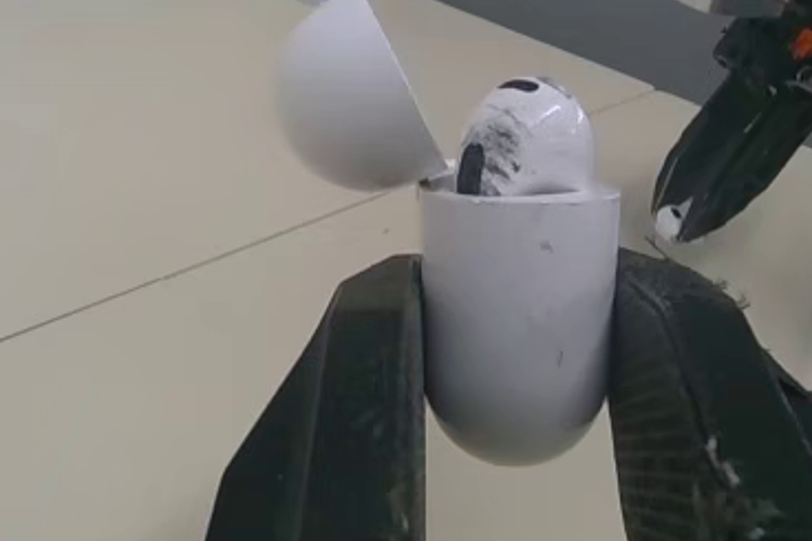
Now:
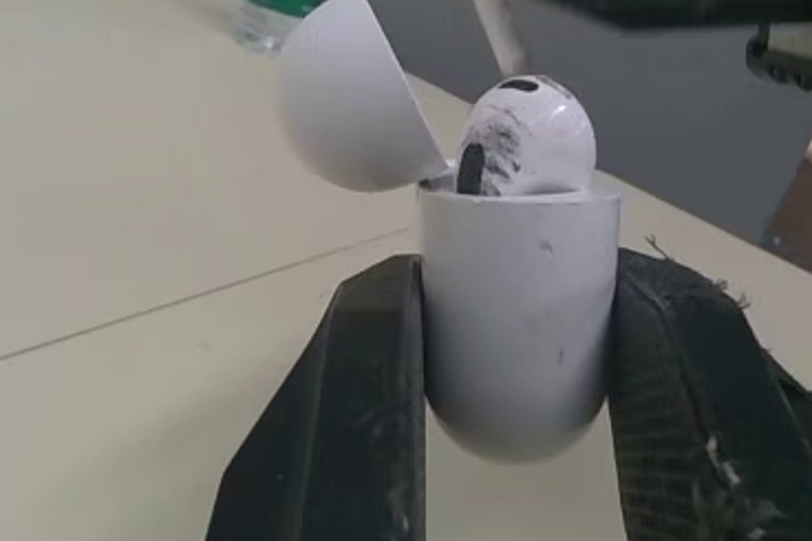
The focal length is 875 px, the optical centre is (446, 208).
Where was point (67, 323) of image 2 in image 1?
[142, 275]
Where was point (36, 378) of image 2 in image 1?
[117, 326]
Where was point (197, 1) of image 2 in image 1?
out of view
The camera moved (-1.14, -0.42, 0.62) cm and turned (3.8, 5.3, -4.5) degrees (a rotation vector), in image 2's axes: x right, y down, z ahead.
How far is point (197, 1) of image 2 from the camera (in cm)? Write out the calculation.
Match in image 1: out of view, so can't triangulate
Depth by eye ≈ 72.9 cm
